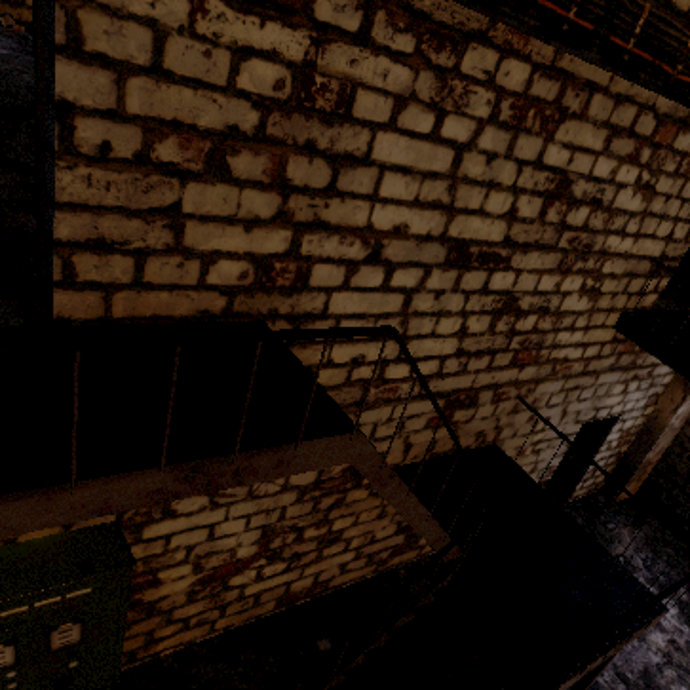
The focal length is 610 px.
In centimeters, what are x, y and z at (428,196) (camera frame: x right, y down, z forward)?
(71, -119, 516)

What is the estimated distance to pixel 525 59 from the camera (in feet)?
16.2

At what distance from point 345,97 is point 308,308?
1.59 metres

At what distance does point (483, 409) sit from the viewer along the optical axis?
750 cm

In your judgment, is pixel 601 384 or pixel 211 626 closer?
pixel 211 626

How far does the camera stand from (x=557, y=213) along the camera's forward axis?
20.2ft

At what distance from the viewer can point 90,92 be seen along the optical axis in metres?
3.59

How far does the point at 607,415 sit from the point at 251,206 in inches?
302

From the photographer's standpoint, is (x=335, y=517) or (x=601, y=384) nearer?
(x=335, y=517)

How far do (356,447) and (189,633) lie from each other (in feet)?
13.7

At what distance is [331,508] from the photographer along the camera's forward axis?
6.91m

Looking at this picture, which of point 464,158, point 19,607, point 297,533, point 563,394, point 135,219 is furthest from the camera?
point 563,394

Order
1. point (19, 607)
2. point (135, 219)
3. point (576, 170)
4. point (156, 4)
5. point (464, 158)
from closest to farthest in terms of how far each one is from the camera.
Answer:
1. point (156, 4)
2. point (135, 219)
3. point (19, 607)
4. point (464, 158)
5. point (576, 170)

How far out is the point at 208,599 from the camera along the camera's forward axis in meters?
6.60

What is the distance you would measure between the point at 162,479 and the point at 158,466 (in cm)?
10

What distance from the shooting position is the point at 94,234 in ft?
13.0

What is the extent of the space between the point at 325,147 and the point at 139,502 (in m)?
2.65

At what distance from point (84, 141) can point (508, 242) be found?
12.4ft

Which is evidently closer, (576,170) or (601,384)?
(576,170)

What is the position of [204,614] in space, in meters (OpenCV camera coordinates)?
(-1.57, 3.05, 6.72)

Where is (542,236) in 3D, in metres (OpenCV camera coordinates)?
(2.04, -1.08, 6.23)

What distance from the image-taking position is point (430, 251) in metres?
5.51

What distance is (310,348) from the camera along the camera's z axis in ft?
17.7
